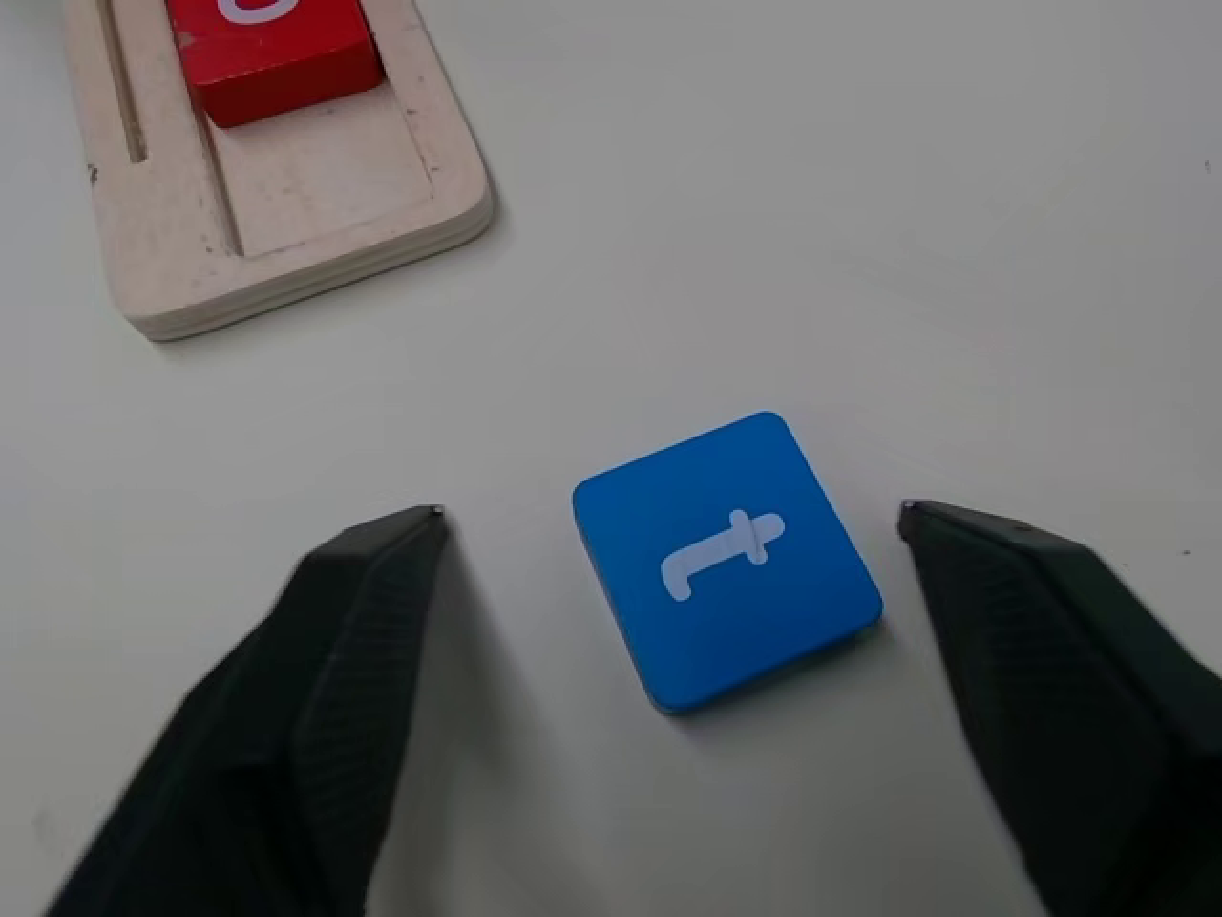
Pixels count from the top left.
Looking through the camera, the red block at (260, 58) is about 12.2 cm away.
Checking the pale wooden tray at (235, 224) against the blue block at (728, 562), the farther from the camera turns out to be the pale wooden tray.
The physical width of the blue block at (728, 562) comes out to 3.0 cm.
